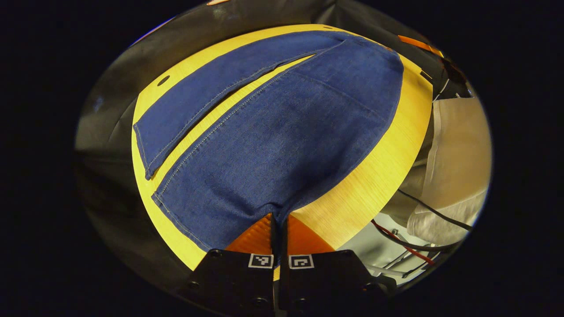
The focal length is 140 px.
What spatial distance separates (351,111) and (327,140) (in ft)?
0.197

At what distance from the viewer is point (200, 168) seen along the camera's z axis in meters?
0.149

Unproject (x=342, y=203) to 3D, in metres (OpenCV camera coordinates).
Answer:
(0.063, 0.050, 0.130)

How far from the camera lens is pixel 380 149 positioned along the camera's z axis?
0.140m

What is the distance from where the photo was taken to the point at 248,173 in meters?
0.143

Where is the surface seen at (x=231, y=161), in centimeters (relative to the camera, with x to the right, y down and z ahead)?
(-5.5, 0.0, 14.8)

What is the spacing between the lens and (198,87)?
0.616ft

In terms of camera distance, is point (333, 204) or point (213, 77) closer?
point (333, 204)

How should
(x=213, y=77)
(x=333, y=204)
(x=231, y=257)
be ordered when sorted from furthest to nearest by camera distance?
(x=213, y=77), (x=333, y=204), (x=231, y=257)

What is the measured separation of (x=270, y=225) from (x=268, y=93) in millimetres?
176

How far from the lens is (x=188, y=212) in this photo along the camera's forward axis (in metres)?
0.134

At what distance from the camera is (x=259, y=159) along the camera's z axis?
0.145 meters

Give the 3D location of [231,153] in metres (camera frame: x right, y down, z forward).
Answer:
(-0.056, -0.009, 0.151)

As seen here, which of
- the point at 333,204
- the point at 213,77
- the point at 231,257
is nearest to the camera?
the point at 231,257

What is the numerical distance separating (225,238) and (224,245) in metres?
0.011

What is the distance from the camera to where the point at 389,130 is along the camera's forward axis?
0.145 metres

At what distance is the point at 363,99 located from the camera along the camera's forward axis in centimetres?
15.2

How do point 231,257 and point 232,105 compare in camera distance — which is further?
point 232,105

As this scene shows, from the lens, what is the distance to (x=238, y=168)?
0.476 feet

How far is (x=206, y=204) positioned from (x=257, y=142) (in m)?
0.098

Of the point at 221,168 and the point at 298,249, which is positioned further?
the point at 221,168

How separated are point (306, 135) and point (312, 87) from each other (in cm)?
8.4

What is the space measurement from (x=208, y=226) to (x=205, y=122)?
0.155 m
